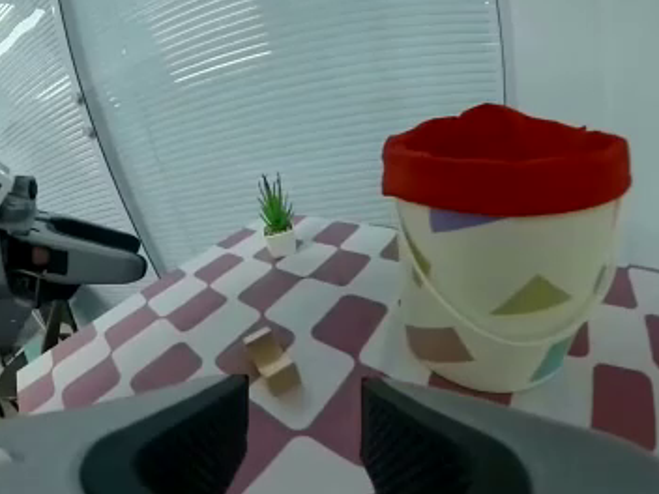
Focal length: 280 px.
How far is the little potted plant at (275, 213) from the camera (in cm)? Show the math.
Real size ≈ 12.5 cm
Opposite edges: (269, 181), (284, 254)
Size in pixels = √((284 - 269)² + (254 - 181)²) = 75 px
Distance = focal length · real size / size in pixels = 280 · 12.5 / 75 = 46.7 cm
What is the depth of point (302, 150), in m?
0.69
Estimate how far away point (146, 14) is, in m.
0.54
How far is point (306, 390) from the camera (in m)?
0.25
